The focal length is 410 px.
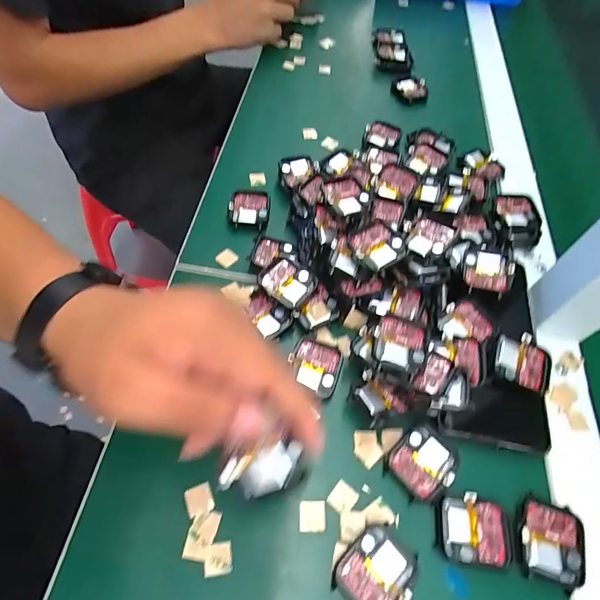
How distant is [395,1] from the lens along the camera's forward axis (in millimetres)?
674

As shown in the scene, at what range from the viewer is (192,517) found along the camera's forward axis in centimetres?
25.8

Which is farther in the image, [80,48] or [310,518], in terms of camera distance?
[80,48]

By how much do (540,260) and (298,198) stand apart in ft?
0.768

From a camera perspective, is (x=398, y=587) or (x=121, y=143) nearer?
(x=398, y=587)

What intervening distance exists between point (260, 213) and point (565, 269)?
0.828 feet

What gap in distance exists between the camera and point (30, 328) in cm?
23.2

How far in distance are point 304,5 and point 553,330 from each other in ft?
1.954

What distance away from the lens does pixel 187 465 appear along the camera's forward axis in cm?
27.3

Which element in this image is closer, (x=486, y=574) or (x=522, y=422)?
(x=486, y=574)

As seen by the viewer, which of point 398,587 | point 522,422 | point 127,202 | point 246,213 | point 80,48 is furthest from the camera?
point 127,202

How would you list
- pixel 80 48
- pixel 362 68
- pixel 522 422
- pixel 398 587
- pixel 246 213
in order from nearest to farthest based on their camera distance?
1. pixel 398 587
2. pixel 522 422
3. pixel 246 213
4. pixel 80 48
5. pixel 362 68

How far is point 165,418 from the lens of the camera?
18.3 cm

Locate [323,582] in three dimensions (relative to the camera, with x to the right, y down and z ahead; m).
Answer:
(0.014, 0.165, 0.248)

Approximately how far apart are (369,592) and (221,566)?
3.41 inches

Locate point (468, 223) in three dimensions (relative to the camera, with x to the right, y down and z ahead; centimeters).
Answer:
(15.5, -7.2, 38.1)

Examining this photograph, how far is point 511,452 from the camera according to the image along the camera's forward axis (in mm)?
285

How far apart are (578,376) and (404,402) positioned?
0.485 feet

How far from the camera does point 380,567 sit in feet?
0.817

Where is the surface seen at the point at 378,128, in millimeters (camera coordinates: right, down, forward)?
(89, -196, 462)

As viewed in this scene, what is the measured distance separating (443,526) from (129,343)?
0.220 metres

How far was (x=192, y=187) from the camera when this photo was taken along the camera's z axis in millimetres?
636

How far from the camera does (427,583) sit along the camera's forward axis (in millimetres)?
249
